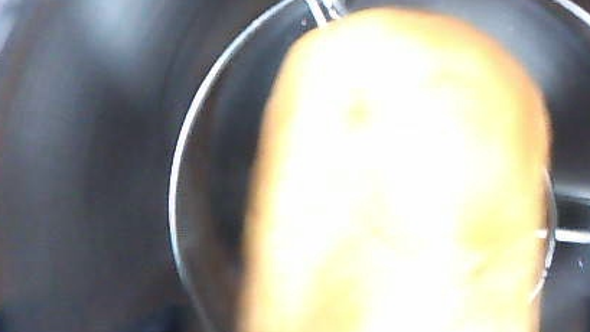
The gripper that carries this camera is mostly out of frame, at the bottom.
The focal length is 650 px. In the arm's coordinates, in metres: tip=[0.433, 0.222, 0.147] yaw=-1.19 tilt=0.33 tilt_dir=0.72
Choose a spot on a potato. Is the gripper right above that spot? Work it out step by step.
Potato: at (394, 257)
Where the gripper would land: (388, 323)
Error right in the image ≈ 0.003 m
Error up in the image ≈ 0.017 m
Image right, in the arm's axes = (cos(yaw), sin(yaw)) = (cos(-1.19), sin(-1.19)) = (0.372, -0.928)
Image up, in the arm's axes = (-sin(yaw), cos(yaw)) = (0.928, 0.372)
Move = error right × image right + error up × image up = 0.003 × (0.372, -0.928) + 0.017 × (0.928, 0.372) = (0.017, 0.004) m
Target = tip + move = (0.433, 0.222) + (0.017, 0.004) = (0.450, 0.226) m
Distance to move = √(0.017² + 0.004²) = 0.017 m
Lined up (within 0.02 m)? 0.017 < 0.02, so yes
